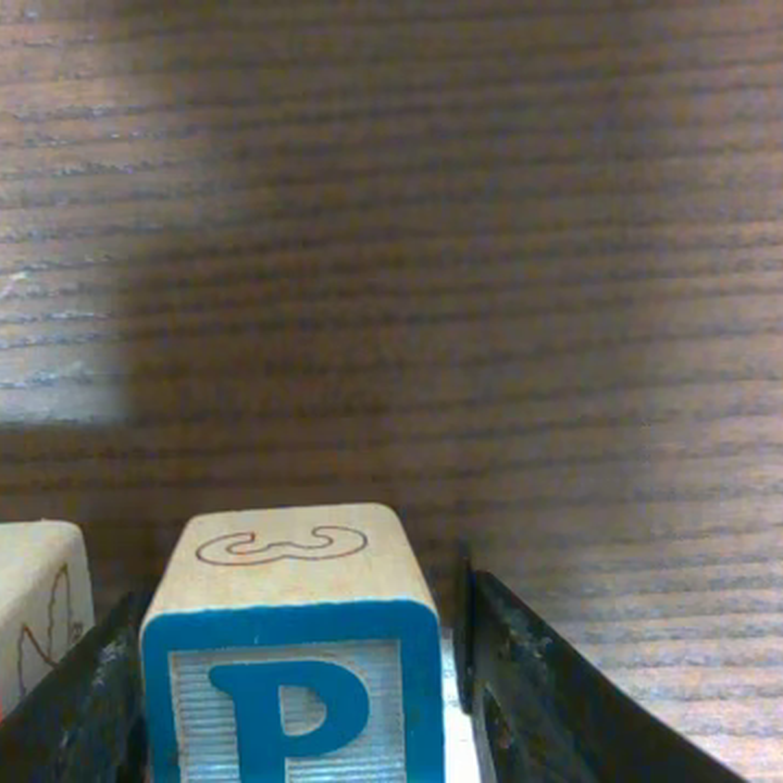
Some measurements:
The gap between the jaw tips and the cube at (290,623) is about 2.7 cm.
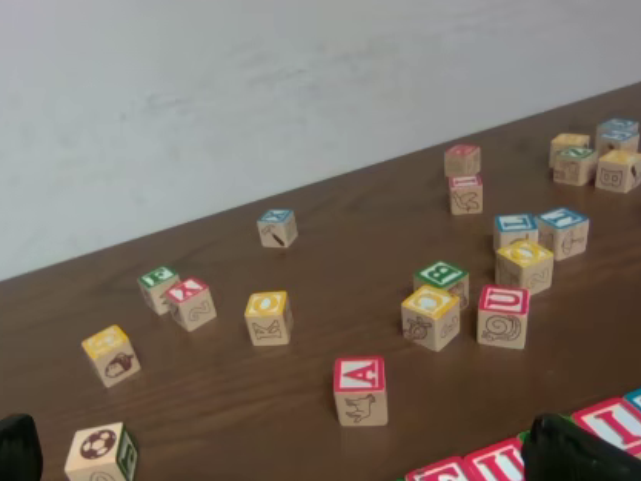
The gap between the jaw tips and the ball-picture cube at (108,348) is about 30.5 cm.
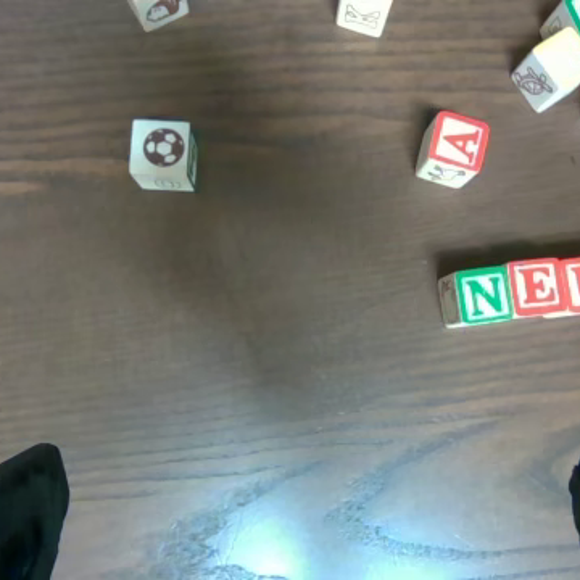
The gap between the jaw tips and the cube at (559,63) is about 29.6 cm.
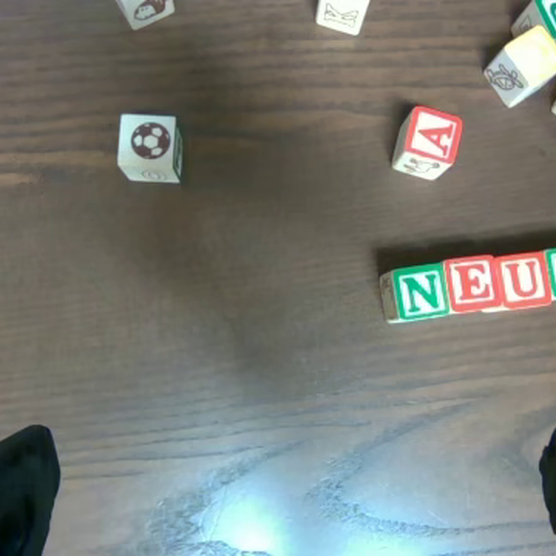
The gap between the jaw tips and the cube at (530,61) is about 29.2 cm.
